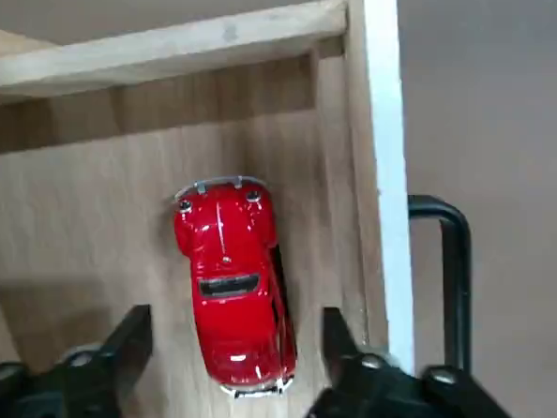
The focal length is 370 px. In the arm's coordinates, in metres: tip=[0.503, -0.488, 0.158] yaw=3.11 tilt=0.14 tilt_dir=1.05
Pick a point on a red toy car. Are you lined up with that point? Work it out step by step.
Red toy car: at (233, 293)
Going straight down, the gripper lands at: (239, 318)
Gap right in the image ≈ -0.002 m
Gap up in the image ≈ 0.013 m
Image right, in the arm's axes = (cos(yaw), sin(yaw)) = (cos(3.11), sin(3.11)) = (-1.000, 0.032)
Image up, in the arm's axes = (-sin(yaw), cos(yaw)) = (-0.032, -1.000)
Move = gap right × image right + gap up × image up = -0.002 × (-1.000, 0.032) + 0.013 × (-0.032, -1.000) = (0.002, -0.013) m
Goal = tip + move = (0.503, -0.488) + (0.002, -0.013) = (0.505, -0.501) m
Length of the move = √(0.002² + (-0.013)²) = 0.013 m
Lined up (within 0.02 m)? 0.013 < 0.02, so yes
